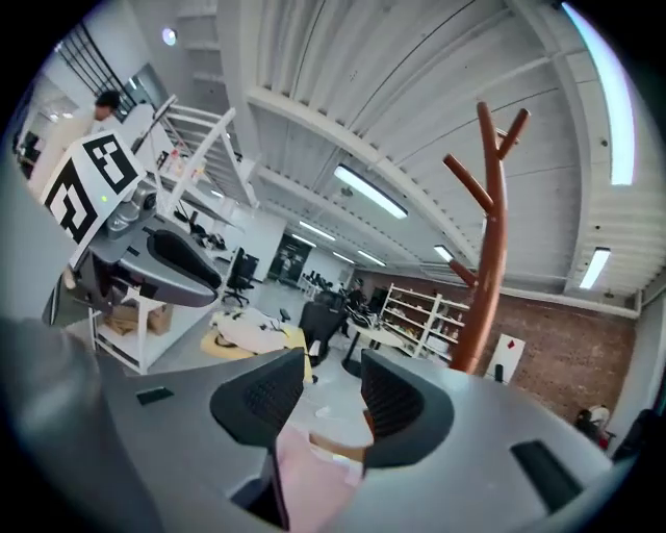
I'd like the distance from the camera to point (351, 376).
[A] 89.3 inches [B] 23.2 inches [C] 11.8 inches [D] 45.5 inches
A
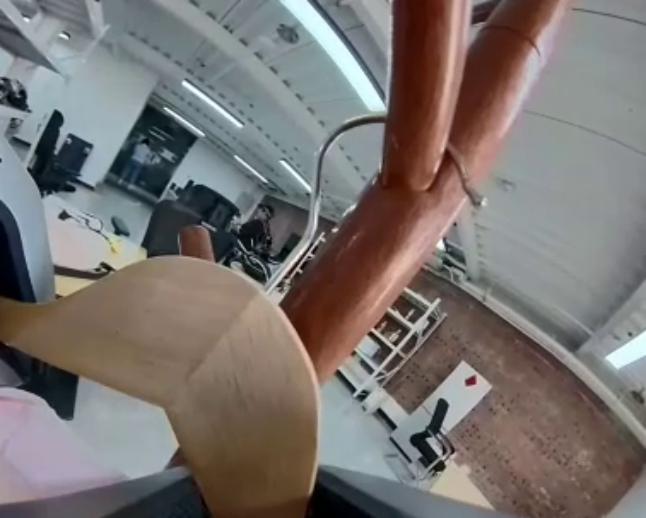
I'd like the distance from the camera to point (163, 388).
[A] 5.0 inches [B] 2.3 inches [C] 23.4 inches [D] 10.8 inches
B
